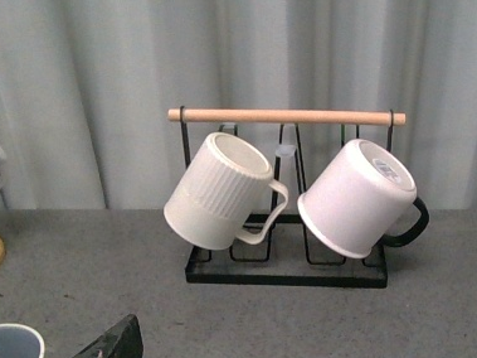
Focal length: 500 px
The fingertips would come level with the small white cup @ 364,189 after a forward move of 339mm.
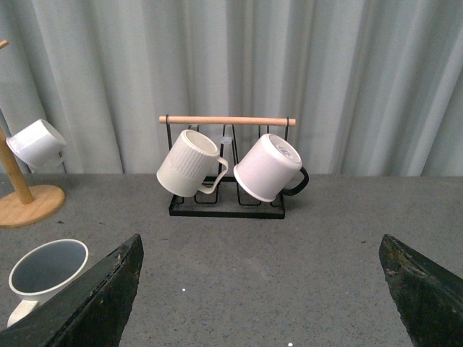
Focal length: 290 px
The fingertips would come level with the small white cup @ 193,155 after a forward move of 353mm.
